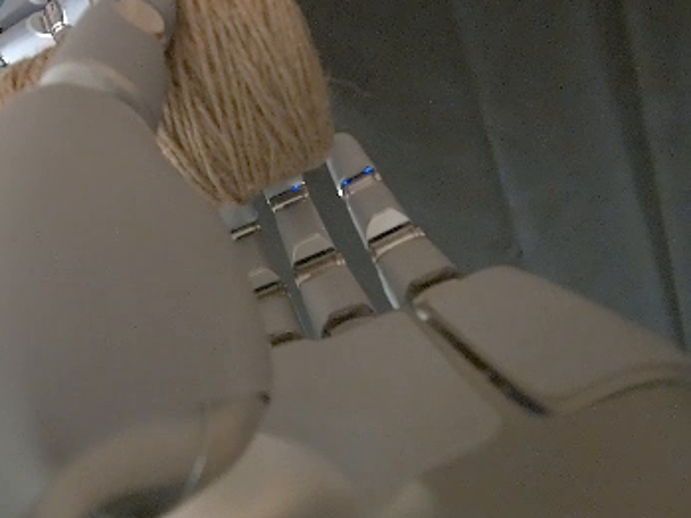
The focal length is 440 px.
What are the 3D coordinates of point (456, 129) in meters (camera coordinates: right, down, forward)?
(0.088, -0.103, 0.414)

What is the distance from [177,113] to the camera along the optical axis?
0.10 meters

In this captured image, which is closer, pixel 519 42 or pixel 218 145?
pixel 218 145

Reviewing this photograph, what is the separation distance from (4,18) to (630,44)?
38.4 centimetres

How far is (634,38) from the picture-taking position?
0.34 metres

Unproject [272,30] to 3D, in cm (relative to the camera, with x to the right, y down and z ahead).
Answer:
(-1.8, -5.2, 10.6)

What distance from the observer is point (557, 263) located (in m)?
0.40

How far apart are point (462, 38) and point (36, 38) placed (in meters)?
0.32

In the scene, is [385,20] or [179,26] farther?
[385,20]

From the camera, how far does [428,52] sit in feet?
1.33

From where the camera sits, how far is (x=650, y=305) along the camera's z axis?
1.240ft

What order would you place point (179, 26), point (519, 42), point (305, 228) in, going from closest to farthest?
point (179, 26) → point (305, 228) → point (519, 42)

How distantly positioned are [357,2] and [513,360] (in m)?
0.43

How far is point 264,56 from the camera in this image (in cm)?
10.6

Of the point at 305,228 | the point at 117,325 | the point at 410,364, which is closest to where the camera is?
the point at 117,325

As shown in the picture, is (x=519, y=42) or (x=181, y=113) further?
(x=519, y=42)

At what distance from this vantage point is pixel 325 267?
0.414 ft

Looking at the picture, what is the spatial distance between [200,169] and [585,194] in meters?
0.34

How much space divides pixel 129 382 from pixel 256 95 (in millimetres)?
82

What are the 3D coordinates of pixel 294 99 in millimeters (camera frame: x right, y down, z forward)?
(-13, -37, 111)

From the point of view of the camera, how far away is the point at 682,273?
1.189 ft

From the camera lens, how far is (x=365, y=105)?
1.491ft
